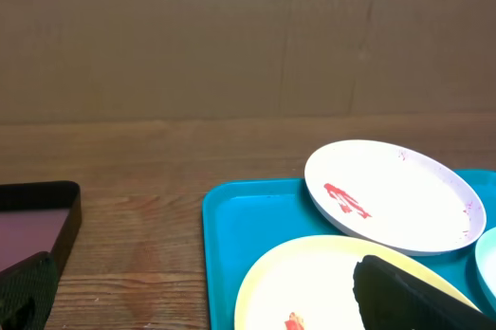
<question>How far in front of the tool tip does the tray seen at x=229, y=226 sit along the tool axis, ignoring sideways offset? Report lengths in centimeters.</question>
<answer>20.9</answer>
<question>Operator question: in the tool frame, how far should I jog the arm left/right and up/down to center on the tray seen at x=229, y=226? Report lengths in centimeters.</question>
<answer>right by 2.5, then down by 14.7</answer>
